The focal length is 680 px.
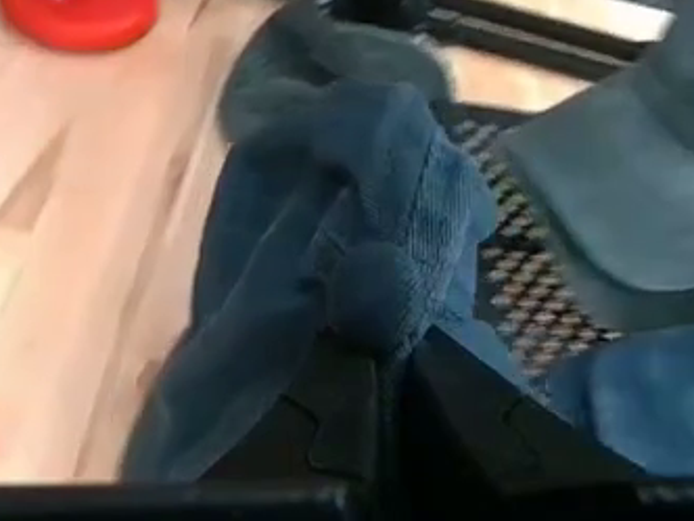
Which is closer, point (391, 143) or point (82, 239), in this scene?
point (391, 143)

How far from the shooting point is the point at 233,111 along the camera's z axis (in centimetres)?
58.2

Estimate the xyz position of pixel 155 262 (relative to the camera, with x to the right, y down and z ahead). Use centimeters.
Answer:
(-14.5, 0.1, 50.8)

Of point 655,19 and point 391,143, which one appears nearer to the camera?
point 391,143

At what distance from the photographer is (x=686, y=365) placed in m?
0.32

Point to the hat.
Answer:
(322, 260)

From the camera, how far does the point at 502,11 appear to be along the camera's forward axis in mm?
772

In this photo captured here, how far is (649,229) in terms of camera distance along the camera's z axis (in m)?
0.35

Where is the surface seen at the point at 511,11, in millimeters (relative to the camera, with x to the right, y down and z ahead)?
(191, -290, 775)

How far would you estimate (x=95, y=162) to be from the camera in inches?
21.34

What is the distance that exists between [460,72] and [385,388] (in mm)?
681

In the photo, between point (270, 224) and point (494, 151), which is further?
point (494, 151)

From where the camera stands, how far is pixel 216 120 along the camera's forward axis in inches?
23.55

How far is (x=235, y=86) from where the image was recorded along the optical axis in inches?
23.00

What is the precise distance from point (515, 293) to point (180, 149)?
1.064 ft

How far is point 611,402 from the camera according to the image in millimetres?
307

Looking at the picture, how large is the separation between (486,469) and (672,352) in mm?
302

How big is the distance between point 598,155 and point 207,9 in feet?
1.52
